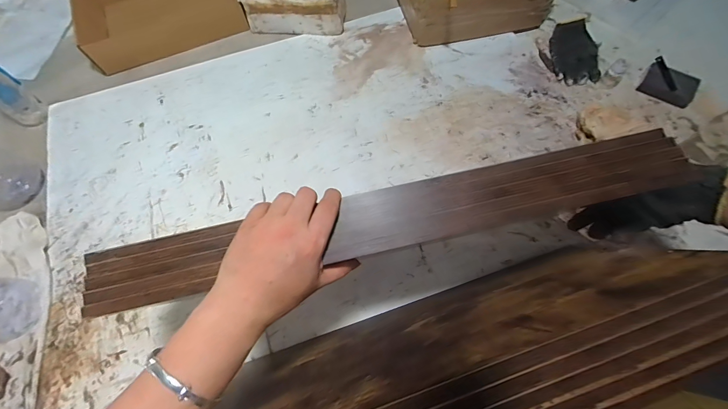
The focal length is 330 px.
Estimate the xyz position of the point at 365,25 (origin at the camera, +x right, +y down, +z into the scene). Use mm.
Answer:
(3, -454, 823)

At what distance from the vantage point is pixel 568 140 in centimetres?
63.7

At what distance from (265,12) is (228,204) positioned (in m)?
0.461

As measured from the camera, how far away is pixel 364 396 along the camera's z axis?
0.275 metres

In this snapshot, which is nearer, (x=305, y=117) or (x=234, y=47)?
(x=305, y=117)

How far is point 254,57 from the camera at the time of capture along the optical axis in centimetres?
76.4

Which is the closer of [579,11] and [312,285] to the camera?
[312,285]

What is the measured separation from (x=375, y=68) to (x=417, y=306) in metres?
0.538

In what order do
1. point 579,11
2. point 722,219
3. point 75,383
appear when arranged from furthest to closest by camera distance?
point 579,11, point 75,383, point 722,219

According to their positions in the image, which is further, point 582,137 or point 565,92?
point 565,92

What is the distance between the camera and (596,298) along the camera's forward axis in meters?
0.315

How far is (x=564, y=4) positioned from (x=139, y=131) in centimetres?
101.5

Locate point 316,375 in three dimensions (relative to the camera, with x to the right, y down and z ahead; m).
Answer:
(-0.051, 0.185, 0.352)

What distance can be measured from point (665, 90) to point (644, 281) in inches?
20.34

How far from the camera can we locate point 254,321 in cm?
25.5

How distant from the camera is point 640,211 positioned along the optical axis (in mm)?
409

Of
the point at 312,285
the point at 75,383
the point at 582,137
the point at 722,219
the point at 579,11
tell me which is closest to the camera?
the point at 312,285

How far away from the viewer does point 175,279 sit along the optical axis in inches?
11.55

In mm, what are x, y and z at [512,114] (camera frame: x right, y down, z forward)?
(310, -188, 677)

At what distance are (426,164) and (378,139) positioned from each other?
112 mm

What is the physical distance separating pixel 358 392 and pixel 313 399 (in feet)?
0.157

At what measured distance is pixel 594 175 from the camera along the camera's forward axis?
316mm

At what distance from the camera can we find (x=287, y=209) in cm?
28.8
